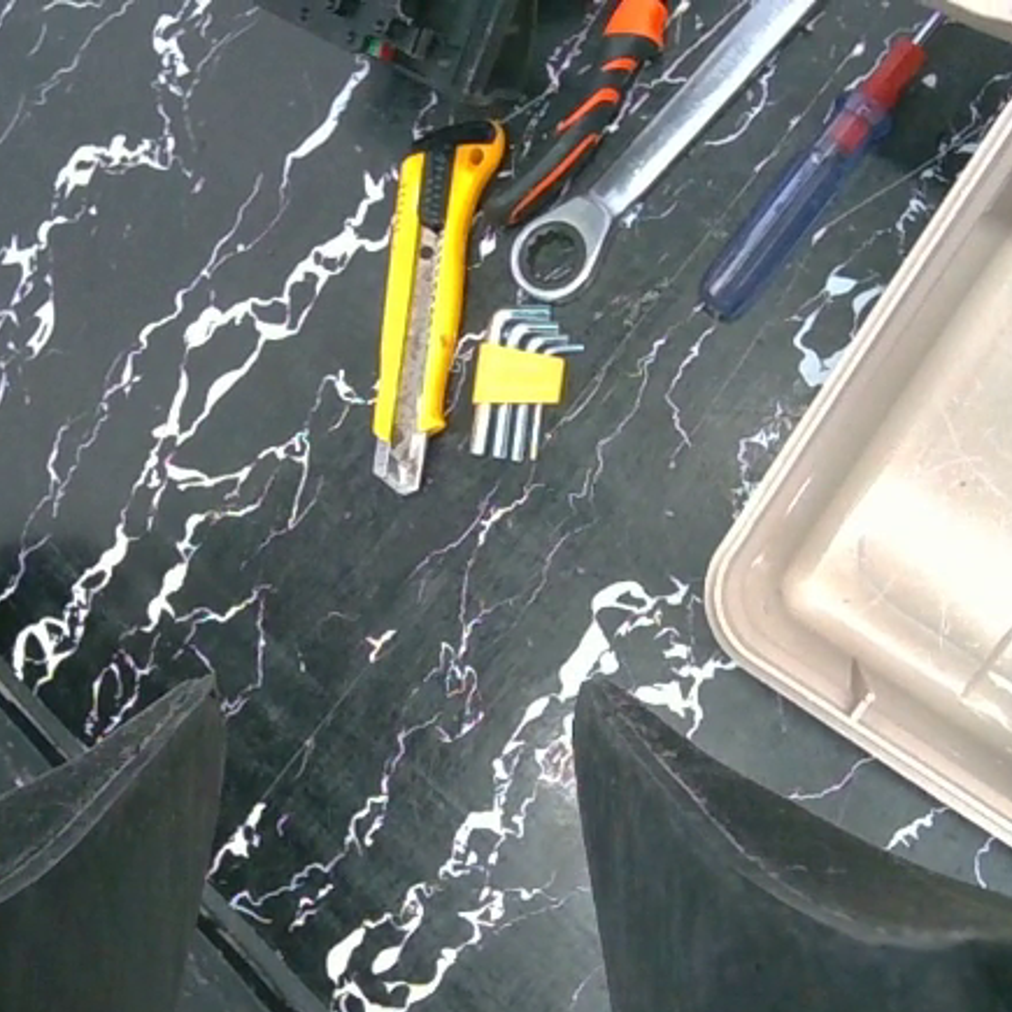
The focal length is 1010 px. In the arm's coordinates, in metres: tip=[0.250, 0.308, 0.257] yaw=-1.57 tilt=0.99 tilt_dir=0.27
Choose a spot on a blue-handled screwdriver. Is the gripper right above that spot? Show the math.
Blue-handled screwdriver: at (780, 222)
Spot straight below the gripper: (639, 659)
Error right in the image ~ 0.053 m
Error up in the image ~ 0.150 m
Image right, in the arm's axes = (cos(yaw), sin(yaw)) = (cos(-1.57), sin(-1.57)) = (0.001, -1.000)
Image up, in the arm's axes = (-sin(yaw), cos(yaw)) = (1.000, 0.001)
Move = error right * image right + error up * image up = 0.053 * (0.001, -1.000) + 0.150 * (1.000, 0.001) = (0.150, -0.053) m
Goal = tip + move = (0.250, 0.308) + (0.150, -0.053) = (0.400, 0.255) m
Length of the move = sqrt(0.150**2 + (-0.053)**2) = 0.159 m
Lined up (within 0.02 m)? 0.159 >= 0.02, so no
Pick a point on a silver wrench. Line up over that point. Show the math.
Silver wrench: at (582, 219)
Spot straight below the gripper: (639, 659)
Error right in the image ~ -0.016 m
Error up in the image ~ 0.164 m
Image right, in the arm's axes = (cos(yaw), sin(yaw)) = (cos(-1.57), sin(-1.57)) = (0.001, -1.000)
Image up, in the arm's axes = (-sin(yaw), cos(yaw)) = (1.000, 0.001)
Move = error right * image right + error up * image up = -0.016 * (0.001, -1.000) + 0.164 * (1.000, 0.001) = (0.164, 0.016) m
Goal = tip + move = (0.250, 0.308) + (0.164, 0.016) = (0.414, 0.324) m
Length of the move = sqrt(0.164**2 + 0.016**2) = 0.165 m
Lined up to begin with (within 0.02 m)? 0.165 >= 0.02, so no
